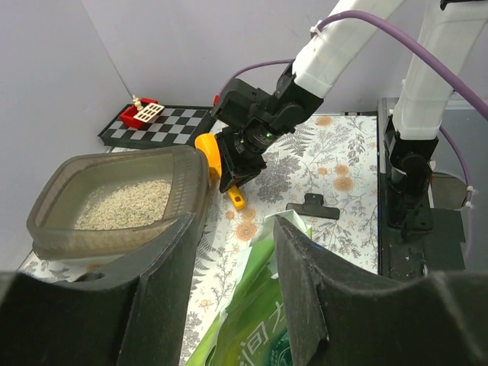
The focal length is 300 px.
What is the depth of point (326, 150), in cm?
68.6
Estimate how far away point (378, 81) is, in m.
0.73
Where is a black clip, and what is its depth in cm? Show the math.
Pixel: (313, 207)
Edges: (312, 215), (315, 193)
Size in the image = sqrt((315 - 312)**2 + (215 - 193)**2) = 22 px
Actual size ~ 4.4 cm
Distance from the camera = focal length * actual size / size in the image = 300 * 4.4 / 22 = 60.0 cm
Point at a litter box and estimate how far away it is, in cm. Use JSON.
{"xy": [104, 203], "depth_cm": 71.0}
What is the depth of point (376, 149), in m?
0.66
